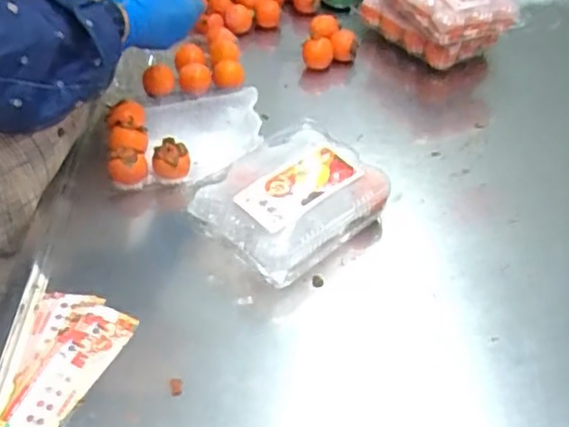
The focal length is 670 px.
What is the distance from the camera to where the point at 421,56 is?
100.6 cm

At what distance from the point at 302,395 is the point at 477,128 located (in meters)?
0.482

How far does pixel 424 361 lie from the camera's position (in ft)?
2.032

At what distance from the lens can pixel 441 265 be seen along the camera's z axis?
2.337ft

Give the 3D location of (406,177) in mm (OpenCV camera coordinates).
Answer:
(147, -44, 805)

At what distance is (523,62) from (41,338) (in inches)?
39.97

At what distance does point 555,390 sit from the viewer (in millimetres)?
594

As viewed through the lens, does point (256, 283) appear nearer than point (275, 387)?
No

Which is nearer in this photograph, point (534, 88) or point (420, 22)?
point (420, 22)

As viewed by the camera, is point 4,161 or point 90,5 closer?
point 90,5

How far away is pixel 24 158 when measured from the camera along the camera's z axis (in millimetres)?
676

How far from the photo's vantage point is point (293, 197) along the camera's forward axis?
675 millimetres

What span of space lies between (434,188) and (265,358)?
30.7 centimetres

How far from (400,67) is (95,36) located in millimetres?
551

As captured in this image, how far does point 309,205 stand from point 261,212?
0.164ft

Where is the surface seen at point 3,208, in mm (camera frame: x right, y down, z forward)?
(-286, -5, 688)

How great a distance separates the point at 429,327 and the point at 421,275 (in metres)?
0.067

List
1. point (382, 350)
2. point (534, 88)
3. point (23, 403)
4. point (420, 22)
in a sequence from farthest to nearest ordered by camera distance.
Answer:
1. point (534, 88)
2. point (420, 22)
3. point (382, 350)
4. point (23, 403)

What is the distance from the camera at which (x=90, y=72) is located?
608mm

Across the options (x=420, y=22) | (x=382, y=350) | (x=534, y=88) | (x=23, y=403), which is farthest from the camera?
(x=534, y=88)

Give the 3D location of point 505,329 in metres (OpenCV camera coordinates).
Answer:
(0.212, 0.111, 0.642)

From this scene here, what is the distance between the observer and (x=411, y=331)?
0.646 metres

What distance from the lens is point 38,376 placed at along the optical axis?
0.585m
